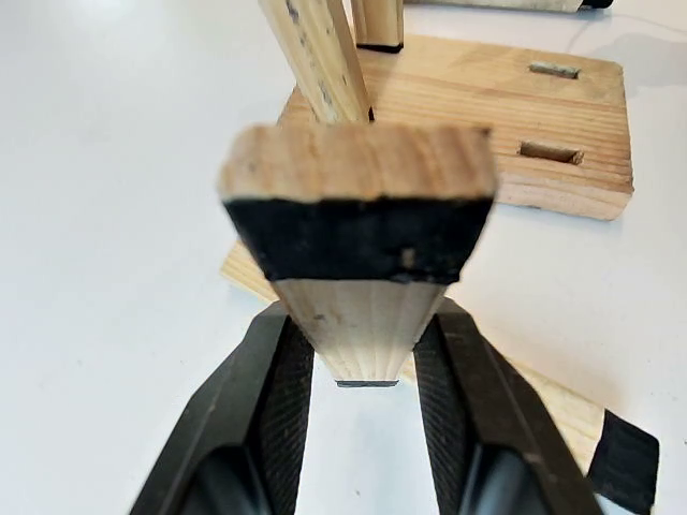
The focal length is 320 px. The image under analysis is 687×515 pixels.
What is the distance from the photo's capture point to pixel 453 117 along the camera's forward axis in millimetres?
230

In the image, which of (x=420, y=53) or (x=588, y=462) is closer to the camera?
(x=588, y=462)

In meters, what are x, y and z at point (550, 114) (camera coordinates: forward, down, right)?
(0.226, -0.113, 0.137)

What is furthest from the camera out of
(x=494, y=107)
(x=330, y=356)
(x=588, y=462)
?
(x=494, y=107)

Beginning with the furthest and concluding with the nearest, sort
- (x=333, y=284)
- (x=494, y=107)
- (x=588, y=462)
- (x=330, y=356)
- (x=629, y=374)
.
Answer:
(x=494, y=107)
(x=629, y=374)
(x=588, y=462)
(x=330, y=356)
(x=333, y=284)

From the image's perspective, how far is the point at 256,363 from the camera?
0.210ft

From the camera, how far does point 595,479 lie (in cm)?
12.4

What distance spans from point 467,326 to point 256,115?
28.9 cm

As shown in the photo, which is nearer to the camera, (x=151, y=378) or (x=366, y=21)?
(x=151, y=378)

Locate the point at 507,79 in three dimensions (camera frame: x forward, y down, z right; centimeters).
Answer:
(24.5, -14.9, 11.6)

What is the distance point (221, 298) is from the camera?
204mm

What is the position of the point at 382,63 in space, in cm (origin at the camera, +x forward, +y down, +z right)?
(26.1, -17.2, 2.4)

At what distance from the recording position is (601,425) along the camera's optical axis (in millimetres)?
132

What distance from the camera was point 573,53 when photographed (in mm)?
293

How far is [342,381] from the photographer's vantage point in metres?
0.11

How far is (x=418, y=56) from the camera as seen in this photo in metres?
0.26

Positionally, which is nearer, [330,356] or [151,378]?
[330,356]

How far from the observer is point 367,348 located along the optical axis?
0.07m

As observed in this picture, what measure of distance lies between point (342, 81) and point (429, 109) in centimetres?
7.7

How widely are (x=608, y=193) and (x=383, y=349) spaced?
203 mm

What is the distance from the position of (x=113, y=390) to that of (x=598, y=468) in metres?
0.24

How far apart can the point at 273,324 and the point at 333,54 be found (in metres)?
0.17

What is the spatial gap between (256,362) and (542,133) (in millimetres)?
240
